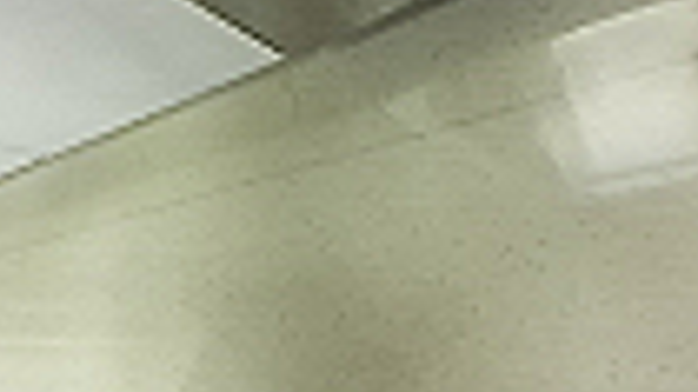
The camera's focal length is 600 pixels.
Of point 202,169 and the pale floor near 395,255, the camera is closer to the pale floor near 395,255.
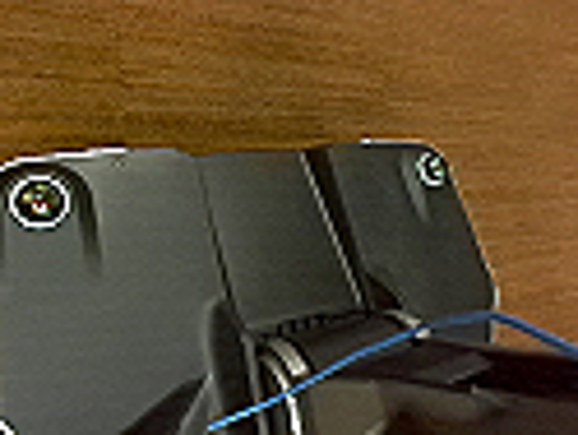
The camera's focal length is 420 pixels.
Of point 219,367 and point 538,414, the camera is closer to point 538,414.
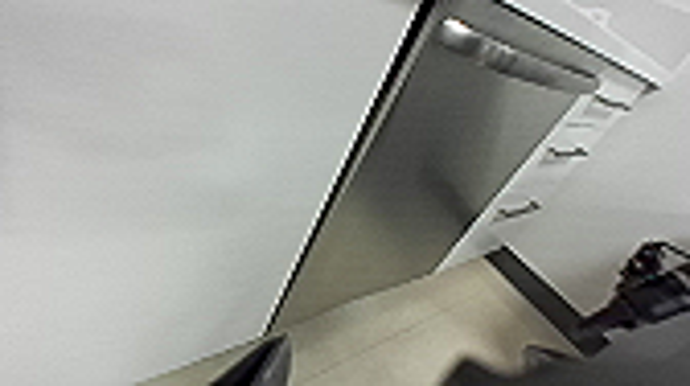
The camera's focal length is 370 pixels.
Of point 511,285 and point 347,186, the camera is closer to point 347,186.
